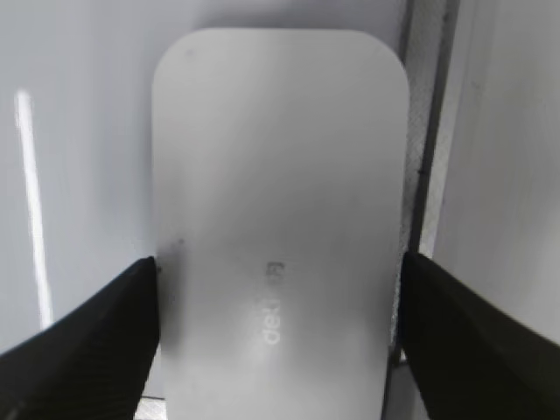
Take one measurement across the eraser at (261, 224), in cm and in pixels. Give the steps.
True size ≈ 6.3 cm
Opposite edges: (156, 224), (400, 224)
Apparent size = 400 − 156 = 244 px
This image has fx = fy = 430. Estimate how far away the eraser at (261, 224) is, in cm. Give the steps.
Distance from the camera = focal length × true size / apparent size = 430 × 6.3 / 244 = 11.1 cm
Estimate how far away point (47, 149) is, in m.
0.146
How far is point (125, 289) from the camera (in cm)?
9.7
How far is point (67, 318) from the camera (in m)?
0.085
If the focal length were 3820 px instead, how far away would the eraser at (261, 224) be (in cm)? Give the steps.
Distance from the camera = focal length × true size / apparent size = 3820 × 6.3 / 244 = 98.6 cm
